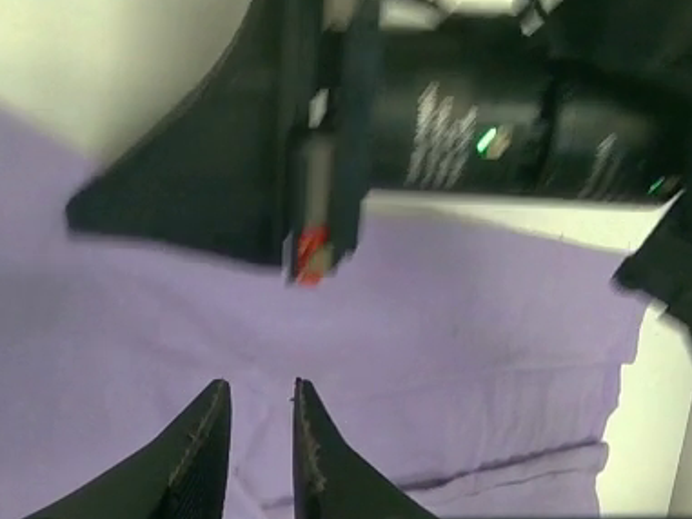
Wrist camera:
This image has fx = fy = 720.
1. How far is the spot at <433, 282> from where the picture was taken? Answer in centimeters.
That's 42.7 centimetres.
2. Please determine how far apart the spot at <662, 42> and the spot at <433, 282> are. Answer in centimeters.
23.9 centimetres or so.
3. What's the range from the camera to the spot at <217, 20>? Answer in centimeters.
Approximately 29.5 centimetres.
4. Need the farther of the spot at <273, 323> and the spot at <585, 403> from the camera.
The spot at <585, 403>.
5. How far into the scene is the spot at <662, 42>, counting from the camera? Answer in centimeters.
I'd say 20.1 centimetres.
